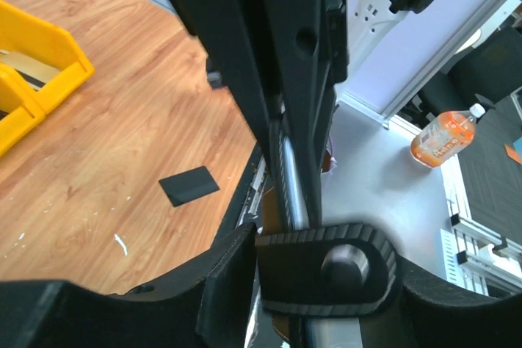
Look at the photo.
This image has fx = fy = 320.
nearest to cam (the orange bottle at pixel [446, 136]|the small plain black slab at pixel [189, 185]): the small plain black slab
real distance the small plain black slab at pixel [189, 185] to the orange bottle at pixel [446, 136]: 63.6 centimetres
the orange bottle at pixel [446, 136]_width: 10.5 centimetres
